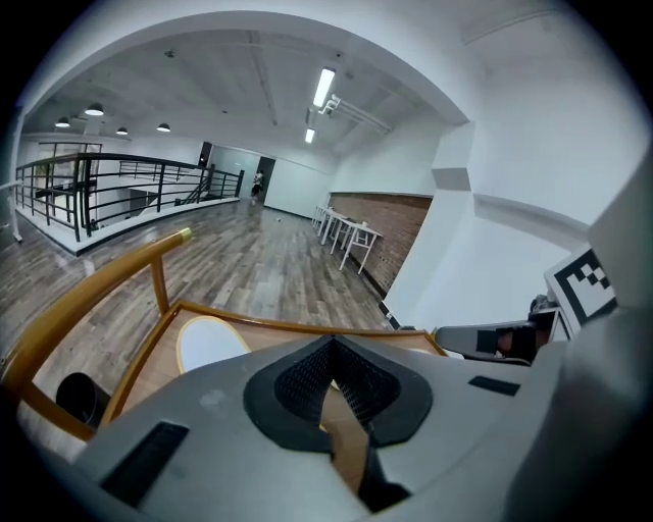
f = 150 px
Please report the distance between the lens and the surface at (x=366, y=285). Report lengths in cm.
Somewhere near 222.6 cm.
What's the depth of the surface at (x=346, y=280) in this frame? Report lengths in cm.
Looks like 218.3 cm.
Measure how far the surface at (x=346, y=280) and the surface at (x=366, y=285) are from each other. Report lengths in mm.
Roughly 321 mm.
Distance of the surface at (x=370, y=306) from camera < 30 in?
No.
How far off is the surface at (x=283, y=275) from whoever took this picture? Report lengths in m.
1.731 m or so.
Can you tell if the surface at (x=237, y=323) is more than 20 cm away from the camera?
Yes.
